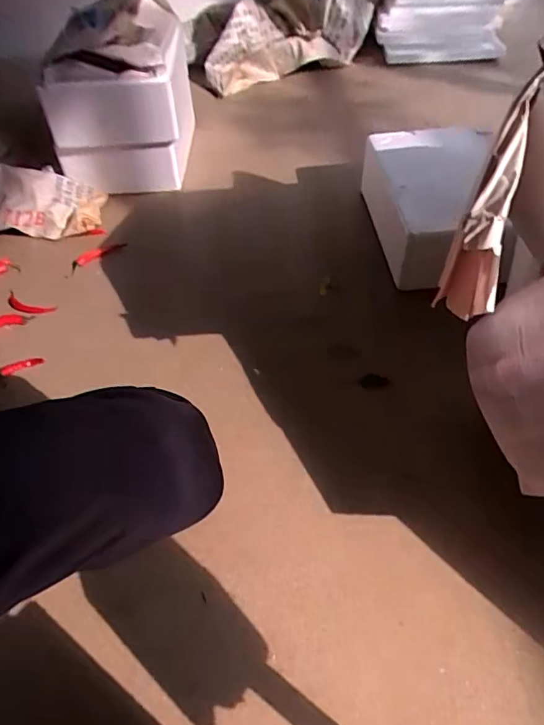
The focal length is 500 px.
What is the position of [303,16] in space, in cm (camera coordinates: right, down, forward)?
(10.9, -122.1, 181.2)

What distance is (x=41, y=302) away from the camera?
109.8 cm

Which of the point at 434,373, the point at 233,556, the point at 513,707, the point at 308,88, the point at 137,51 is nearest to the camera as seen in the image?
the point at 513,707

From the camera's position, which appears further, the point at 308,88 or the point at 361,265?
the point at 308,88

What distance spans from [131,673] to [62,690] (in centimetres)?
8.4

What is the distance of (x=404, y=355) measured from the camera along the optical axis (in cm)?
86.2

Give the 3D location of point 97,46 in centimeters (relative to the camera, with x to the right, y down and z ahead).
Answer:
(-43.0, -77.6, 124.4)

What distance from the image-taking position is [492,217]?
1.451 feet

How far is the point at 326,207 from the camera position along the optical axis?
4.455 feet

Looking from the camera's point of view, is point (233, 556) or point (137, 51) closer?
point (233, 556)

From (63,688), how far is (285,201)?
1.188m

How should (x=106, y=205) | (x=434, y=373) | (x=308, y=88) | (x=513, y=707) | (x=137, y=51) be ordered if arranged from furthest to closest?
(x=308, y=88) > (x=106, y=205) > (x=137, y=51) > (x=434, y=373) > (x=513, y=707)

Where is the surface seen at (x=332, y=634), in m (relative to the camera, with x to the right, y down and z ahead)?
(0.076, 0.343, 0.616)

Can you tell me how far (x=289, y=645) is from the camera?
23.92 inches

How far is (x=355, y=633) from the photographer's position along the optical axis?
2.026ft

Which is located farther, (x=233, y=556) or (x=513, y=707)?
(x=233, y=556)

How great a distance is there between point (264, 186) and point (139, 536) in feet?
3.749

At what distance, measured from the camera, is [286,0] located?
5.814 ft

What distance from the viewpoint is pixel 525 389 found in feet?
1.739

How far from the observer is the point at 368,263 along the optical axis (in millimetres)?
1350

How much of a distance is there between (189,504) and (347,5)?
1.615 metres

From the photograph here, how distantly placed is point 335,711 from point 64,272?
1.036 m

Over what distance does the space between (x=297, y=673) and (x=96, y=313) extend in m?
0.773
